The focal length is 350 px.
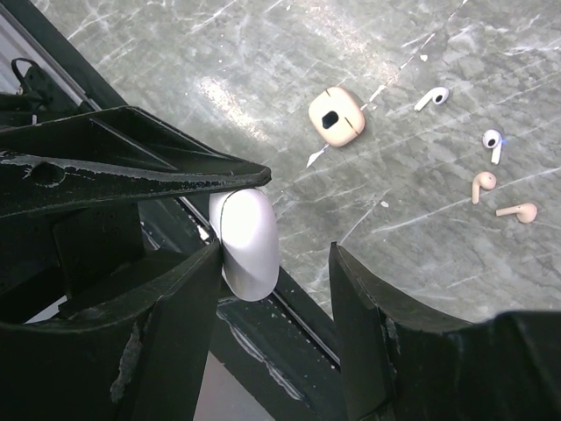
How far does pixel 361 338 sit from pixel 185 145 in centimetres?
11.8

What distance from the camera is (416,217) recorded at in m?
0.346

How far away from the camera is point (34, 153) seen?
0.129m

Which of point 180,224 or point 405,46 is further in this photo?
point 180,224

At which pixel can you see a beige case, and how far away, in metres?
[337, 117], 0.327 metres

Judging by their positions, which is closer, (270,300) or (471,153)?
(471,153)

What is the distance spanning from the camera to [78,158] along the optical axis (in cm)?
14.5

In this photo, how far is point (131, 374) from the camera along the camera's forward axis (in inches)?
2.52

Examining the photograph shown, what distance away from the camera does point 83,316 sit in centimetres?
7.3

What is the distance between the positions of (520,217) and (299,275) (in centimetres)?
22.6

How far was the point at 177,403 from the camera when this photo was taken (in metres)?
0.090

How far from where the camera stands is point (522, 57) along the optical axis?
29.6 cm

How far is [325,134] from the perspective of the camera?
33.6 cm

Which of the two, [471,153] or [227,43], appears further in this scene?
[227,43]

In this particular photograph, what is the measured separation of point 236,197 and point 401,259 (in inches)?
10.37

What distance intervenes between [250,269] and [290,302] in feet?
0.903

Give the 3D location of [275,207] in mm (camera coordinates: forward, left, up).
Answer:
(388, 12, 1)

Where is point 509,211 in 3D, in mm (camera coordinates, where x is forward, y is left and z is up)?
(315, -205, -3)
